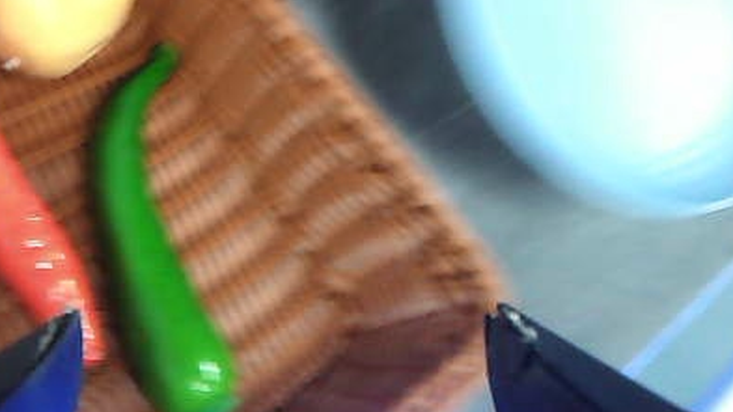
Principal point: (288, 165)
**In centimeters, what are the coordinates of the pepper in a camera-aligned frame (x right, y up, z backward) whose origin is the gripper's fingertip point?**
-4.7, -0.6, -16.6

